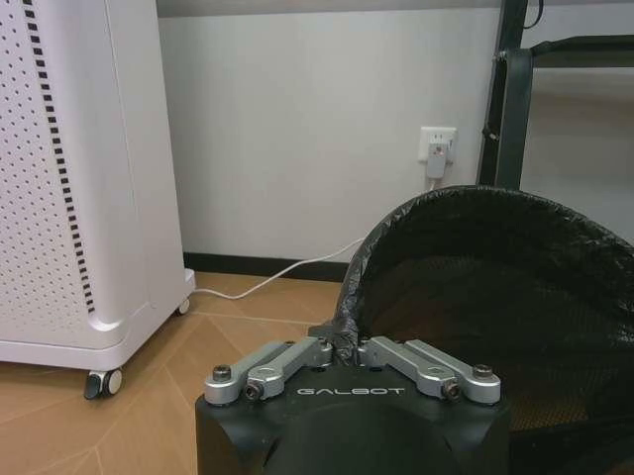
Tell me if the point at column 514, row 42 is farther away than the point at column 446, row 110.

no

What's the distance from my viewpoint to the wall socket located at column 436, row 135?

In this image, the depth of the wall socket located at column 436, row 135 is roughly 37.4 inches.

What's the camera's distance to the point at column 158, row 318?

From the lens, the point at column 158, row 318 is about 30.8 inches away.

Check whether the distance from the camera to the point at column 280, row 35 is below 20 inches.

no

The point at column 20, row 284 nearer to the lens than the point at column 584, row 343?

no

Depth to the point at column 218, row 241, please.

The distance between the lens and the point at column 218, row 241 is 45.2 inches.

